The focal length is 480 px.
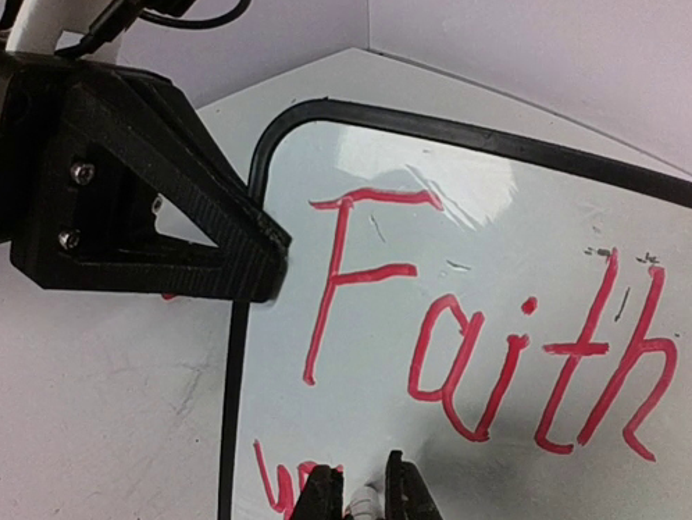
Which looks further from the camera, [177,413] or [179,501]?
[177,413]

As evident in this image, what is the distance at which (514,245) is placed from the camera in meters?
0.10

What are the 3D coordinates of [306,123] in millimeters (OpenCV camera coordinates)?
(-10, -34, 117)

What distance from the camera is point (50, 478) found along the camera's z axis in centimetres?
24.2

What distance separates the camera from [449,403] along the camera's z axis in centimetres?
11.5

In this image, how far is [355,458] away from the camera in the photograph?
0.424 feet

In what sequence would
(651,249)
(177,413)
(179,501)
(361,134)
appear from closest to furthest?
(651,249)
(361,134)
(179,501)
(177,413)

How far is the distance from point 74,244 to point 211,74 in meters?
0.52

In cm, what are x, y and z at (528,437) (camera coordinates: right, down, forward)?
(4.5, 4.4, 10.8)

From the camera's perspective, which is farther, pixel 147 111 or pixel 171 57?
pixel 171 57

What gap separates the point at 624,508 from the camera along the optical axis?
0.10 meters

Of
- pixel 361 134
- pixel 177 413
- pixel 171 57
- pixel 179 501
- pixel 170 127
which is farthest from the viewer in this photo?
pixel 171 57

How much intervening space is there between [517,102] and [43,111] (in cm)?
55.3

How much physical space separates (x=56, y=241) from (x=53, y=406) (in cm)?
22.0

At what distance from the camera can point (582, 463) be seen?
0.337 ft

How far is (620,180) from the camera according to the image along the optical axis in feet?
0.30

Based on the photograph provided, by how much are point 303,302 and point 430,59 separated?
63.5cm

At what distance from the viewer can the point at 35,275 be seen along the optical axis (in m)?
0.13

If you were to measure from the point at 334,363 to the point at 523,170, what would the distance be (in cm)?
6.9

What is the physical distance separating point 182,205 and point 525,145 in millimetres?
87

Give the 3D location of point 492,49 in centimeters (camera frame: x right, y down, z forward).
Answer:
(19.6, -28.2, 58.0)

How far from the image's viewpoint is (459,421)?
0.12 m
